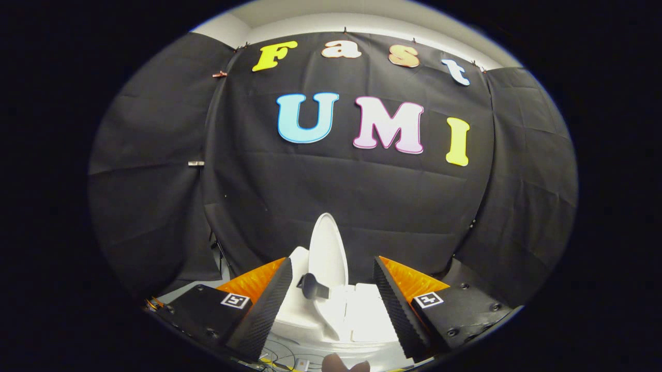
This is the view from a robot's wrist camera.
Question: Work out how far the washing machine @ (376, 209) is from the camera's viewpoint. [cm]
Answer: can't see any washing machine

